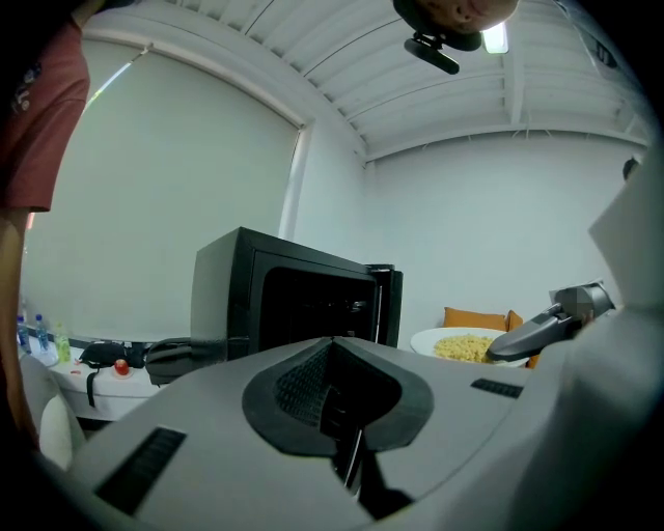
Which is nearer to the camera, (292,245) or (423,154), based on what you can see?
(292,245)

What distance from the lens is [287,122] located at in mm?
1233

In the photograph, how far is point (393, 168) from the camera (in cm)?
179.7

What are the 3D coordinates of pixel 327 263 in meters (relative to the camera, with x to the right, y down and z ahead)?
(-0.008, 0.001, 0.232)

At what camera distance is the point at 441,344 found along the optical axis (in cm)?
15.8

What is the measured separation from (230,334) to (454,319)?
1465 millimetres

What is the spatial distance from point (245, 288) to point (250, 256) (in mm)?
31

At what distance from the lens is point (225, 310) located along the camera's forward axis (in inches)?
5.13

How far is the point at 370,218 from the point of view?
74.39 inches

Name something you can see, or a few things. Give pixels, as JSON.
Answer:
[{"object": "fridge", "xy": [302, 302]}, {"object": "plate", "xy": [427, 339]}]

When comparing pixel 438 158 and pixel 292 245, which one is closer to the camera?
pixel 292 245

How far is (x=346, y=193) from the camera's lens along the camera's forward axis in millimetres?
1616

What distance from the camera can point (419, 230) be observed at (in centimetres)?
152.7

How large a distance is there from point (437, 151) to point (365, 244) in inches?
58.36

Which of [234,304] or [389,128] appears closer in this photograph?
[234,304]

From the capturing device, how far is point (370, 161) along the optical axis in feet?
6.572

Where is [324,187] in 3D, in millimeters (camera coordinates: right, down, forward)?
(-77, -698, 1352)

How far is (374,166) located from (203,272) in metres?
2.365
